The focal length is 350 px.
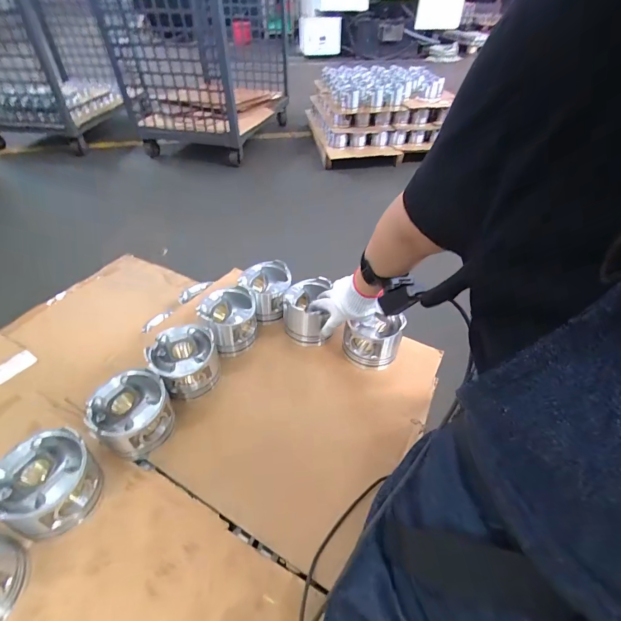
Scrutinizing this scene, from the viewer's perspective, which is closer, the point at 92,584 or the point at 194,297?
the point at 92,584

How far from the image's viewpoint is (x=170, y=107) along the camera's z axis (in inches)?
83.76

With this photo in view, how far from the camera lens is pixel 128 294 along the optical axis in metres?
0.986

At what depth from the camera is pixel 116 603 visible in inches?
16.68

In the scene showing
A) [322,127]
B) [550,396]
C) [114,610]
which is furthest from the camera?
[322,127]

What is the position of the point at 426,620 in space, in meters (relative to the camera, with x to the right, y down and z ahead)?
(0.088, 0.235, 0.269)

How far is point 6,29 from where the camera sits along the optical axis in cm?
160.1

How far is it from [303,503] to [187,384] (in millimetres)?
266

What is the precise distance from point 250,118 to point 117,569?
247.4 centimetres

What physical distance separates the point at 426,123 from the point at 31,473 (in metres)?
2.464

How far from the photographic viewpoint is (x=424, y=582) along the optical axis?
10.43 inches

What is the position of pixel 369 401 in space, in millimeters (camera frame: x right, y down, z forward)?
(108, 167, 651)

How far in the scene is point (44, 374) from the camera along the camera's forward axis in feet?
2.561

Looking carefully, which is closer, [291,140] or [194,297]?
[194,297]

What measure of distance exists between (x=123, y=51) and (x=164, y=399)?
2.110m

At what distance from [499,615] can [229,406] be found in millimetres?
502

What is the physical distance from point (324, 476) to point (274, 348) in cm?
27.9

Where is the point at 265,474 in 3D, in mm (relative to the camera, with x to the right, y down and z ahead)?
(-70, 256, 553)

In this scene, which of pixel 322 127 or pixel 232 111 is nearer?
pixel 232 111

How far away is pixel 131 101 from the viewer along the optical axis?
208.7cm

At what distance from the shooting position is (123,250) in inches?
94.53

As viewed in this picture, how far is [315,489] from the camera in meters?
0.536

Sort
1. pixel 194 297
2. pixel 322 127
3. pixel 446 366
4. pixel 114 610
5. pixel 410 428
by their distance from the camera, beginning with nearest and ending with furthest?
pixel 114 610 → pixel 410 428 → pixel 446 366 → pixel 194 297 → pixel 322 127
